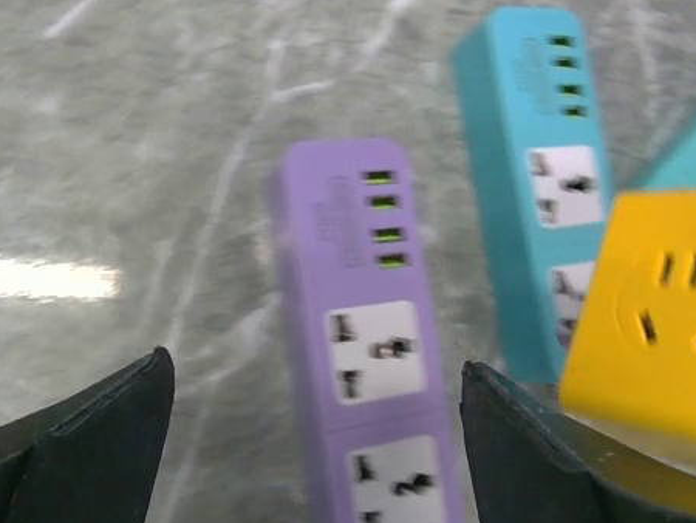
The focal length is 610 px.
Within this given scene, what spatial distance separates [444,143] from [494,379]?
167 millimetres

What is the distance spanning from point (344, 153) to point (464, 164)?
75mm

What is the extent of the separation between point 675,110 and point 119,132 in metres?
0.279

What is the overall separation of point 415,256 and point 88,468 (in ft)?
0.489

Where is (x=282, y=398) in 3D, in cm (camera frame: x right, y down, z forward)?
(-2.5, 5.3, 23.1)

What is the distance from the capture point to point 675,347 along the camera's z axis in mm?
126

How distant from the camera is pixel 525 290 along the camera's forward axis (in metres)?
0.250

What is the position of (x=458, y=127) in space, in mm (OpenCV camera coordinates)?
(50, -60, 278)

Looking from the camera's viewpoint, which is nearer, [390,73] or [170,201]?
[170,201]

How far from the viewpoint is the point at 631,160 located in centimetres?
31.1

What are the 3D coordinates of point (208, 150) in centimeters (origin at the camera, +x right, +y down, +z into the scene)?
(-5.4, -4.3, 23.6)

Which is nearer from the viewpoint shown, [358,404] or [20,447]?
[20,447]

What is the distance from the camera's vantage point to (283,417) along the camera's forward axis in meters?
0.230

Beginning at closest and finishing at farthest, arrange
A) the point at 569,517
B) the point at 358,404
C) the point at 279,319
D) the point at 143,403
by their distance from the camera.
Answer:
1. the point at 569,517
2. the point at 143,403
3. the point at 358,404
4. the point at 279,319

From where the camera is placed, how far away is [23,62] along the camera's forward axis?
218 mm

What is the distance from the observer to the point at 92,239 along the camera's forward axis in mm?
217

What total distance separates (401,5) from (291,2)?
2.02 inches

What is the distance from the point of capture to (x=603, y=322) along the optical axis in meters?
0.140

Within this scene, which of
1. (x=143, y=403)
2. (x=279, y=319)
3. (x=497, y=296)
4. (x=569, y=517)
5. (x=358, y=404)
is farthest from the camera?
(x=497, y=296)

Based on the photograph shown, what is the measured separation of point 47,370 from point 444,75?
205 mm

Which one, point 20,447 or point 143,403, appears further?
point 143,403

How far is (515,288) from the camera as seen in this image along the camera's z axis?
0.836ft

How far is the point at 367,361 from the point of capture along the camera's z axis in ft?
0.697
